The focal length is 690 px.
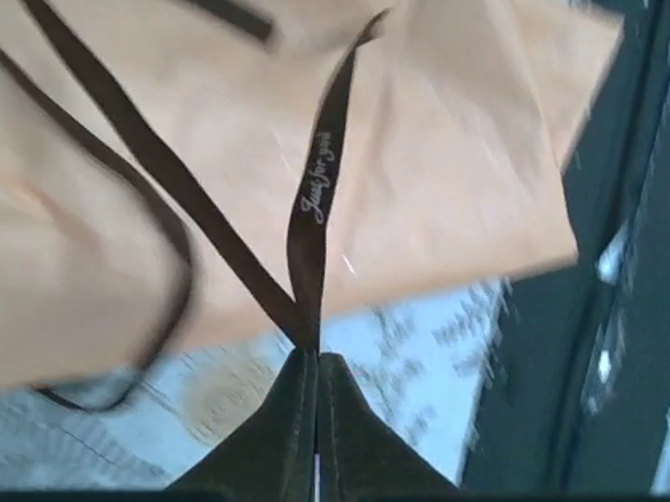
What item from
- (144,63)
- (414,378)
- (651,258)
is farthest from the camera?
(651,258)

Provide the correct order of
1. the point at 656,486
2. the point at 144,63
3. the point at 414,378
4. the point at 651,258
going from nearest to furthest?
the point at 144,63 → the point at 414,378 → the point at 651,258 → the point at 656,486

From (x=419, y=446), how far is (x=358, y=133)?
0.15 metres

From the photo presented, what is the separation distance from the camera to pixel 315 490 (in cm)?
7.8

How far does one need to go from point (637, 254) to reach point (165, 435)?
9.05 inches

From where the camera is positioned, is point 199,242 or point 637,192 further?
point 637,192

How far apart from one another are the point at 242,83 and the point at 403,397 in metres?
0.15

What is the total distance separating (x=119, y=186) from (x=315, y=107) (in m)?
0.07

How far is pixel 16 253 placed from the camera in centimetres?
20.1

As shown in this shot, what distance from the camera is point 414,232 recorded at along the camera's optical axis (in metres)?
0.25

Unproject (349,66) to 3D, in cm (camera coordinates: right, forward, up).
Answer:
(0.5, 22.7, 6.0)

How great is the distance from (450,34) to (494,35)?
0.057ft

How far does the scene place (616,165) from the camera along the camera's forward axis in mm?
315

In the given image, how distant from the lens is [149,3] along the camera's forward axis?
8.00 inches

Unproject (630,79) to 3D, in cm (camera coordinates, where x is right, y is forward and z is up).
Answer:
(13.2, 30.9, 7.7)

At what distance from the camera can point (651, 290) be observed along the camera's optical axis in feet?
1.10

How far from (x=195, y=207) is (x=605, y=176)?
0.19m

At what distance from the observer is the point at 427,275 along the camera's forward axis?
25.4cm

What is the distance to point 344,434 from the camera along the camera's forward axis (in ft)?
0.31

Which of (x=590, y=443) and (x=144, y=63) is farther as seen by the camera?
(x=590, y=443)

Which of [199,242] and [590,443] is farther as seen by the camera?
[590,443]

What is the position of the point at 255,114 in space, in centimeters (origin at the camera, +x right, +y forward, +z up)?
(-2.5, 21.7, 4.3)

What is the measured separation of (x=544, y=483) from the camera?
1.092 feet
